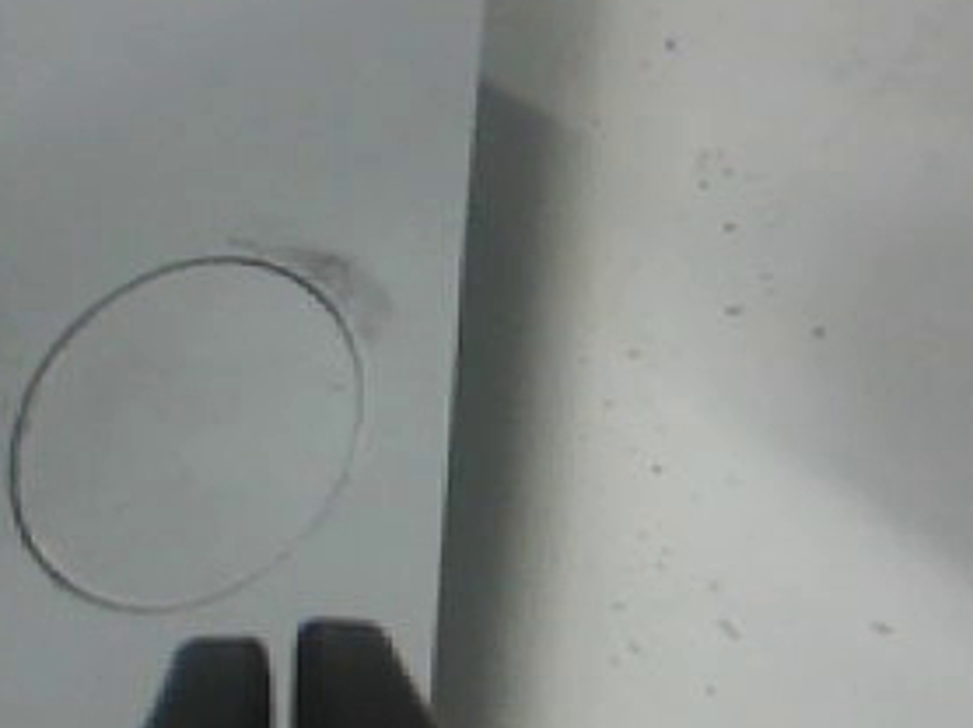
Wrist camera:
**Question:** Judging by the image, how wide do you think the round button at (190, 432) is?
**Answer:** 3.3 cm

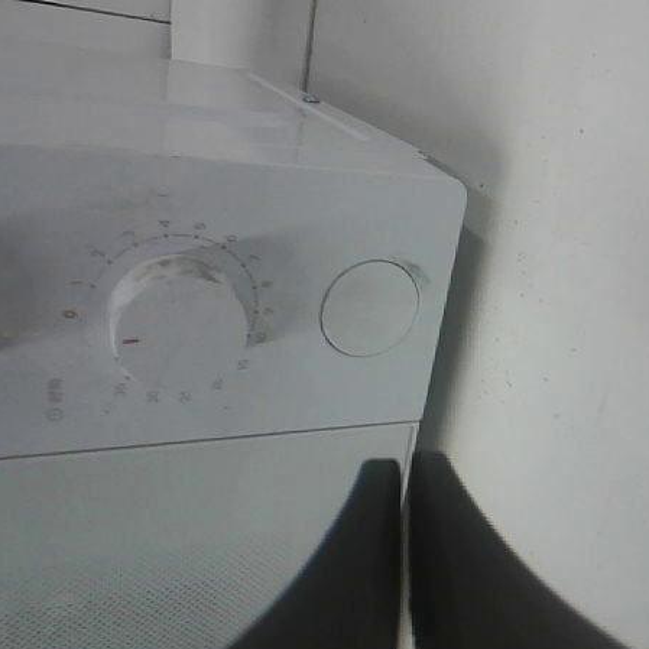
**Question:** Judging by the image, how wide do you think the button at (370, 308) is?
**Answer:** 3.4 cm

